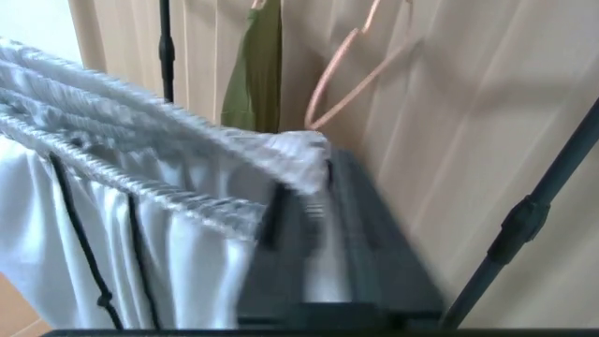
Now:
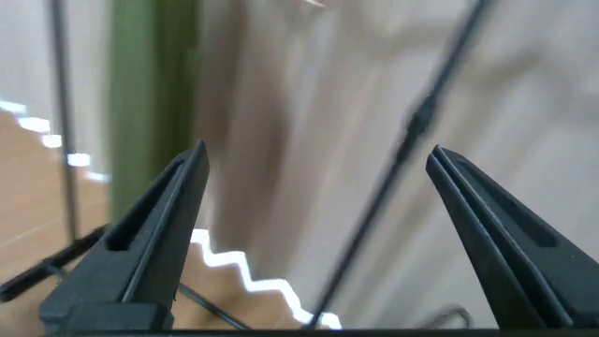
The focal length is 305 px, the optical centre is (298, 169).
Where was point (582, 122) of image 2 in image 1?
out of view
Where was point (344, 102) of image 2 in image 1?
[426, 160]
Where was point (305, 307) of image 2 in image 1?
out of view
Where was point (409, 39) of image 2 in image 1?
[500, 98]
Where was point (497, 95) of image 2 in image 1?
out of view
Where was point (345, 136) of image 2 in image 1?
[427, 192]
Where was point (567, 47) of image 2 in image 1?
out of view
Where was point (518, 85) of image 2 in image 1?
out of view
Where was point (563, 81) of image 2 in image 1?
out of view
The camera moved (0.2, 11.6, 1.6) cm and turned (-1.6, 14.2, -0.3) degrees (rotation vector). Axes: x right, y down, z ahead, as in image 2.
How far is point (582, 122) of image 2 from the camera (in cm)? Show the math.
Same point in image 1: out of view, so can't triangulate
Depth ≈ 58.8 cm
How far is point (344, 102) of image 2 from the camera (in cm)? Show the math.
Same point in image 1: (426, 160)
Lens distortion: small
Without the rotation = (426, 160) rotated by (1.6, -14.2, 0.3) degrees = (344, 153)
Parallax in y = 153 - 102 = 51 px
Pixels from centre = 153 - 169 = -16 px
Depth = (focal length × move down - pixels from centre × move ahead) / parallax = (305 × 11.6 - (-16) × 1.6) / 51 = (3538 - (-25.6)) / 51 = 3563.6 / 51 = 69.9 cm
